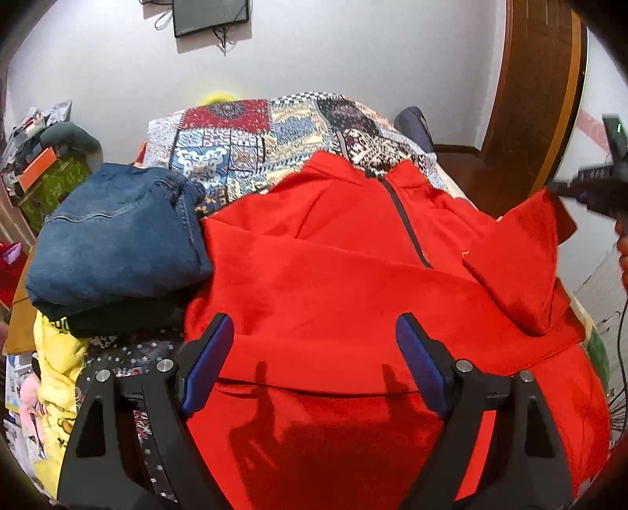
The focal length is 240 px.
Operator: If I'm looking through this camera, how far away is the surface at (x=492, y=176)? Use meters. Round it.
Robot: 1.50 meters
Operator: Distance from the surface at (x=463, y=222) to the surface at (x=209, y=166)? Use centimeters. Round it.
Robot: 51 centimeters
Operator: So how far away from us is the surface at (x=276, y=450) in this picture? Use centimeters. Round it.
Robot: 13 centimeters
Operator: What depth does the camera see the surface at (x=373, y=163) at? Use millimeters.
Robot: 491 millimeters
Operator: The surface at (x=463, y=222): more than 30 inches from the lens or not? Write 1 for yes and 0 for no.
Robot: 0
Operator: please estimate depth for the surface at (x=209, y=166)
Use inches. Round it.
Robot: 18 inches
